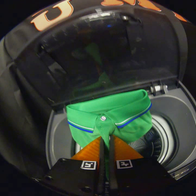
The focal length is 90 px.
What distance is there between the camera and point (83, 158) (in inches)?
2.92

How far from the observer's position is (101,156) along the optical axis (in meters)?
0.081

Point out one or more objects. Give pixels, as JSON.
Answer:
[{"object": "top-loading washing machine", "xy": [180, 119]}, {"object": "metal hinge", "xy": [158, 88]}, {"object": "steel drum", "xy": [150, 145]}, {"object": "green polo shirt", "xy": [109, 114]}]

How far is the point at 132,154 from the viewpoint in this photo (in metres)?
0.075

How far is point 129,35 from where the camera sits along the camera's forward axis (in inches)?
10.78

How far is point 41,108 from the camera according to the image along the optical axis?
23.52 inches
